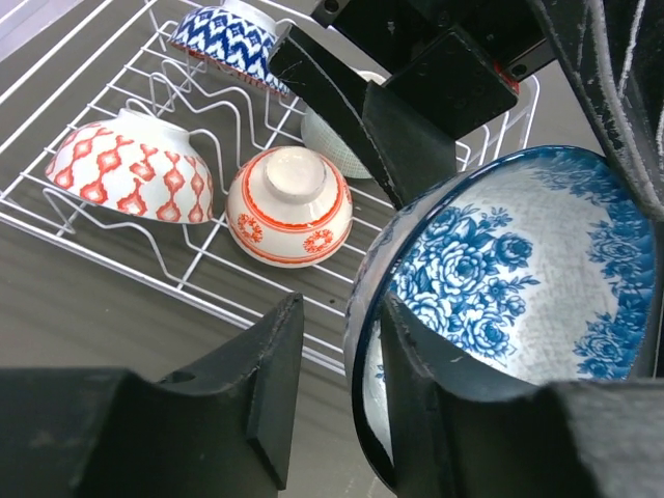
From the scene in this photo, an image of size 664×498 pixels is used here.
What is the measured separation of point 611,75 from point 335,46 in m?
0.438

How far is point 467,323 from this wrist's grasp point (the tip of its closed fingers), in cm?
6.0

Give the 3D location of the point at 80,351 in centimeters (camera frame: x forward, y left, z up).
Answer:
(31.7, 20.3, -8.0)

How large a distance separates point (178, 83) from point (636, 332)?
43.7 centimetres

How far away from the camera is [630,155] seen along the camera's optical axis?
4.53 inches

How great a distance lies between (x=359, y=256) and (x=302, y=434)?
0.526 feet

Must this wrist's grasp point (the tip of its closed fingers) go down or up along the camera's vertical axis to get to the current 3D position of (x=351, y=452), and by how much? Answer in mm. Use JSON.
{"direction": "down", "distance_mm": 141}

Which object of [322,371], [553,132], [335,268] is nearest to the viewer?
[322,371]

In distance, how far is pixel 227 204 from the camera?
34.3cm

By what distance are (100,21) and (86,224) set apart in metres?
0.253

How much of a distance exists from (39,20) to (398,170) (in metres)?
0.492

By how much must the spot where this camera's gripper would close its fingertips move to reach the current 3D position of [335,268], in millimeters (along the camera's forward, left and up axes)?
(226, 2, 2)

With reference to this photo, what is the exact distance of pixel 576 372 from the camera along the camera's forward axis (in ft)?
0.531

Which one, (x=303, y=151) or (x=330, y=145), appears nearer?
(x=303, y=151)

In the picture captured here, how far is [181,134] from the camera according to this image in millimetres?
292

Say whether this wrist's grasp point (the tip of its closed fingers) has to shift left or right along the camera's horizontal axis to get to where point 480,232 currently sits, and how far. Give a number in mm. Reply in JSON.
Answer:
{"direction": "right", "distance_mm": 55}

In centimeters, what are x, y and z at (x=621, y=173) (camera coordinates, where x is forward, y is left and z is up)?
(11.8, -8.4, 2.2)

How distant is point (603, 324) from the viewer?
158 mm

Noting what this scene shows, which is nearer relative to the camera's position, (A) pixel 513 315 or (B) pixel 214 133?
(A) pixel 513 315

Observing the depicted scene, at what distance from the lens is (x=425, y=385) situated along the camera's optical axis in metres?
0.070

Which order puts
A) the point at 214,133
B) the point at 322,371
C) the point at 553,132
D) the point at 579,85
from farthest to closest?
1. the point at 553,132
2. the point at 214,133
3. the point at 322,371
4. the point at 579,85

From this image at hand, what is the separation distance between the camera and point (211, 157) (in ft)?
1.295

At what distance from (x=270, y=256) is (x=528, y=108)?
25.9cm

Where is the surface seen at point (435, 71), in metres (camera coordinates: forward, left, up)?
(0.178, -0.043, 0.079)

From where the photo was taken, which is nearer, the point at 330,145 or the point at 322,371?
the point at 322,371

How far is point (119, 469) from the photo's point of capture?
1.23 inches

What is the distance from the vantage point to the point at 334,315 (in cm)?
35.7
